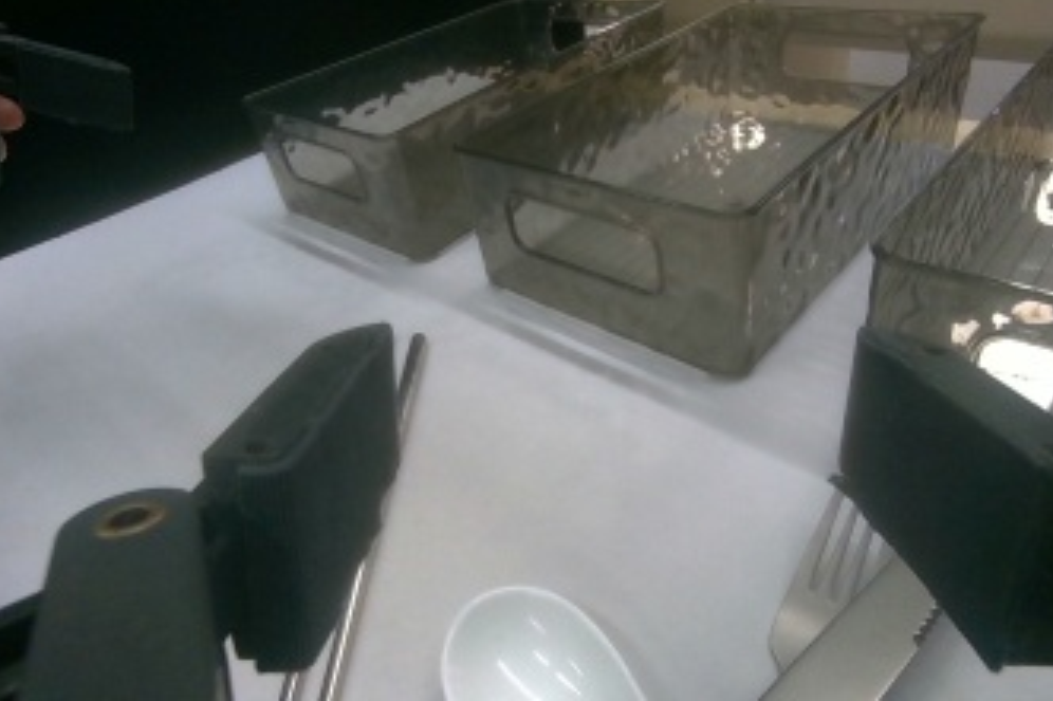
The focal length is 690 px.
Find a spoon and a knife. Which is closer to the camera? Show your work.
Spoon: pixel (528, 651), depth ≈ 20.1 cm
Knife: pixel (854, 661), depth ≈ 17.1 cm
Compare the depths: 17.1 < 20.1
Closer to the camera: knife
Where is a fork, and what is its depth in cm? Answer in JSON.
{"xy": [851, 553], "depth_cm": 21.1}
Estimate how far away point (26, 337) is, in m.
0.38
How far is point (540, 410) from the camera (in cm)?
28.1
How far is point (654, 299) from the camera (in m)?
0.28
